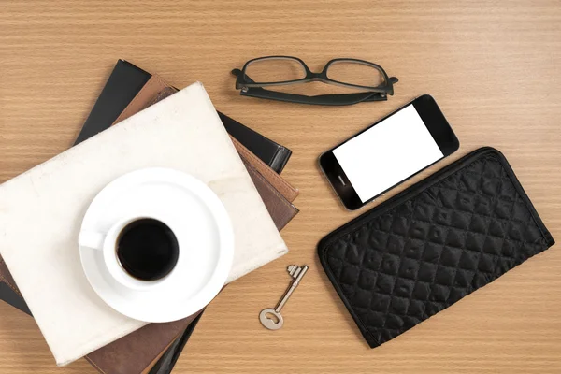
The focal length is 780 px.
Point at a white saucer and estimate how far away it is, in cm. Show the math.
Pixel: (190, 264)
Edge pixels: (149, 168), (180, 318)
Span in the image = √((180 − 149)² + (318 − 168)²) = 153 px
Real span ≈ 12.5 cm
Depth = focal length × real span ÷ span in the image = 780 × 12.5 ÷ 153 = 63.7 cm
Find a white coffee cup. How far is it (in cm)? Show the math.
Pixel: (112, 248)
Edge pixels: (79, 243), (179, 256)
Span in the image = √((179 − 79)² + (256 − 243)²) = 101 px
Real span ≈ 8.0 cm
Depth = focal length × real span ÷ span in the image = 780 × 8.0 ÷ 101 = 61.8 cm
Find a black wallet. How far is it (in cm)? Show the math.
Pixel: (432, 245)
Edge pixels: (340, 297), (524, 193)
Span in the image = √((524 − 340)² + (297 − 193)²) = 211 px
Real span ≈ 20.4 cm
Depth = focal length × real span ÷ span in the image = 780 × 20.4 ÷ 211 = 75.4 cm
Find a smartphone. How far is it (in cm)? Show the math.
Pixel: (389, 152)
Edge pixels: (331, 184), (445, 119)
Span in the image = √((445 − 331)² + (184 − 119)²) = 131 px
Real span ≈ 12.6 cm
Depth = focal length × real span ÷ span in the image = 780 × 12.6 ÷ 131 = 75.0 cm
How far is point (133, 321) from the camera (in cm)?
65.6
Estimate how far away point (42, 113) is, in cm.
73.8
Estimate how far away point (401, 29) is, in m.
0.749
